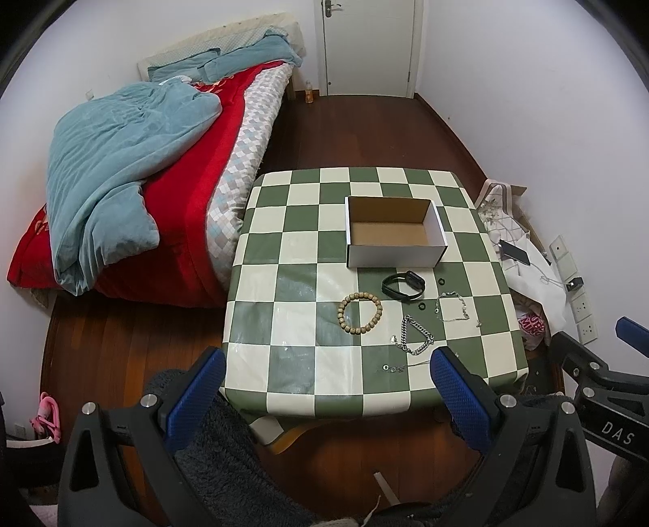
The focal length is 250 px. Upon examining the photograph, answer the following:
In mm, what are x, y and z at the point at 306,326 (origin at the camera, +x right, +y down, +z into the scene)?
(-34, 84, 406)

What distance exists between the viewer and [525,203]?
2.785 feet

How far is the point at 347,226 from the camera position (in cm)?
41.7

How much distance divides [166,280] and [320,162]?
107.4 cm

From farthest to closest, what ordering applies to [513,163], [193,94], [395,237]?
[513,163] > [193,94] > [395,237]

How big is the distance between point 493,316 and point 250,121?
3.180ft

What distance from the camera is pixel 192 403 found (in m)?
0.073

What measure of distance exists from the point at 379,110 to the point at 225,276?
1.926 meters

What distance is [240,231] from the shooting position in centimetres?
54.8

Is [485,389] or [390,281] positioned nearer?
[485,389]

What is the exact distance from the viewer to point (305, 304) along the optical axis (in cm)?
42.6

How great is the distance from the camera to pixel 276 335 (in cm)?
39.8

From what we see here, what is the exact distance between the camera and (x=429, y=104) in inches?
65.34

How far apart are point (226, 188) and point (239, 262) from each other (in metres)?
0.231

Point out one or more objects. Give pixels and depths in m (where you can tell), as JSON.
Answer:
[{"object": "thin necklace", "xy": [396, 368]}, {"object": "black wristband", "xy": [404, 286], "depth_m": 0.434}, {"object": "empty white cardboard box", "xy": [396, 231], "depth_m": 0.497}, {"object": "bed", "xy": [162, 170], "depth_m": 0.579}, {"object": "thin silver bracelet", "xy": [452, 306]}, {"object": "white door", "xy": [367, 45]}]

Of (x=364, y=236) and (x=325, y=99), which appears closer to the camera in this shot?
(x=364, y=236)

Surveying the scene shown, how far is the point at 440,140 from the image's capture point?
4.860 ft

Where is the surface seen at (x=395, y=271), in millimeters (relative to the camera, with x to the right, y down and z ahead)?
(129, -7, 451)
